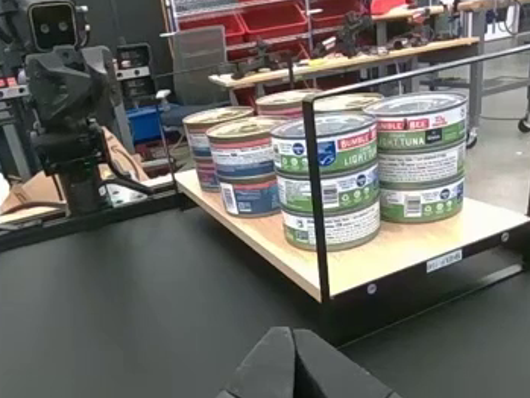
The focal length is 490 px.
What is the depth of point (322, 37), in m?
3.727
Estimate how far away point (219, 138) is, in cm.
47.5
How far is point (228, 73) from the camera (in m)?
3.488
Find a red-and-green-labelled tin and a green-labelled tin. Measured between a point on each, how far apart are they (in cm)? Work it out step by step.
Red-and-green-labelled tin: pixel (421, 117), depth: about 38.2 cm
Green-labelled tin: pixel (421, 205), depth: about 40.9 cm
Offset in the image plane: about 6.6 cm
Depth offset = 40.9 - 38.2 = 2.7 cm
Straight-line distance = sqrt(offset in the image plane^2 + depth offset^2) = sqrt(6.6^2 + 2.7^2) = 7.1 cm
